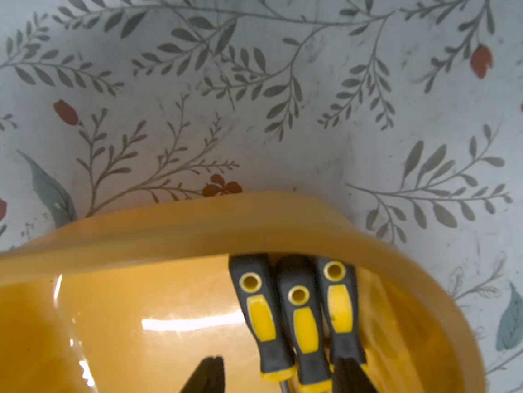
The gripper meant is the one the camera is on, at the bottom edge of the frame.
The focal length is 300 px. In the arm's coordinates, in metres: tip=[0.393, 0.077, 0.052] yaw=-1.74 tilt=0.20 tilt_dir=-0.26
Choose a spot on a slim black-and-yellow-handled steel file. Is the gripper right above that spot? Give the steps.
Slim black-and-yellow-handled steel file: at (336, 274)
Going straight down, the gripper lands at: (283, 316)
Gap right in the image ≈ 0.020 m
Gap up in the image ≈ 0.018 m
Image right, in the arm's axes = (cos(yaw), sin(yaw)) = (cos(-1.74), sin(-1.74)) = (-0.168, -0.986)
Image up, in the arm's axes = (-sin(yaw), cos(yaw)) = (0.986, -0.168)
Move = gap right × image right + gap up × image up = 0.020 × (-0.168, -0.986) + 0.018 × (0.986, -0.168) = (0.014, -0.023) m
New position = tip + move = (0.393, 0.077) + (0.014, -0.023) = (0.407, 0.054) m
Distance to move = √(0.014² + (-0.023)²) = 0.027 m
Lined up (within 0.02 m)? 0.027 ≥ 0.02, so no
